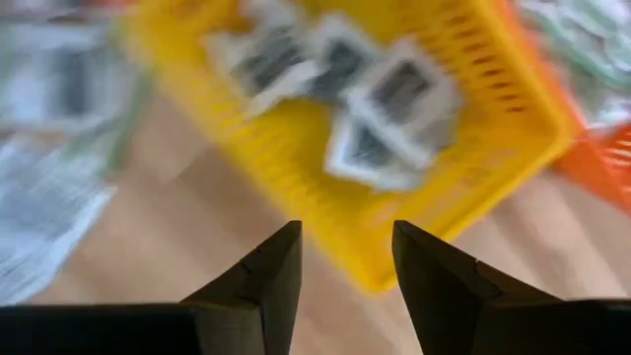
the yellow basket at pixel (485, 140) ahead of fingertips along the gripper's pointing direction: 0.066 m
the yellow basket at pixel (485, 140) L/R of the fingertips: right
